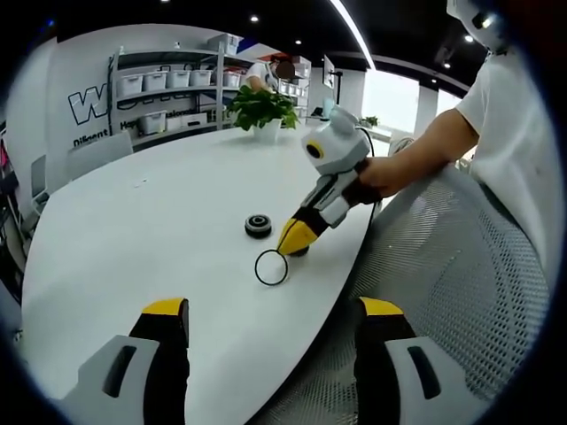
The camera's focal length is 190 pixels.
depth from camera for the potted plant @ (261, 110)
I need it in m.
About 0.796 m from the camera.
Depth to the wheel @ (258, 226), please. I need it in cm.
Somewhere near 29.0 cm.
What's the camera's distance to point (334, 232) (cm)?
32.0 cm, roughly.
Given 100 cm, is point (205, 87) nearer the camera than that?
No
